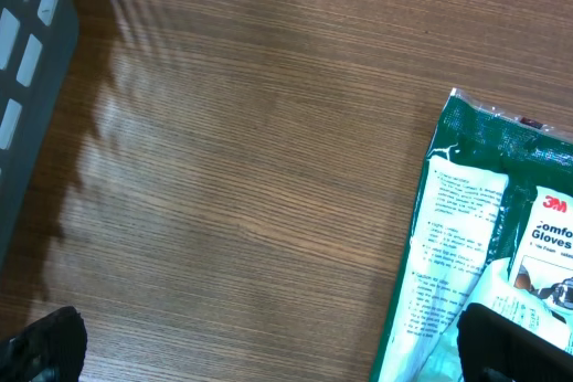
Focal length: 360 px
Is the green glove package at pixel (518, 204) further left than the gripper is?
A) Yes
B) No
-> B)
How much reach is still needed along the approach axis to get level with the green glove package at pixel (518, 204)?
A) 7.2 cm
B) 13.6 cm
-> B)
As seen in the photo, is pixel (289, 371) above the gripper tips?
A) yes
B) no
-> B)
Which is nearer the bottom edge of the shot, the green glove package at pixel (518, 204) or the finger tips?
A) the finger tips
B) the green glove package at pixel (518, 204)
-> A)
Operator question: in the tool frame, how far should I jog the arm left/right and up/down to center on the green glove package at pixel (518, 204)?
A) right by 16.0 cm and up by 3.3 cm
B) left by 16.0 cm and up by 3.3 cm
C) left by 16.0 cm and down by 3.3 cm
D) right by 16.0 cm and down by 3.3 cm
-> D)
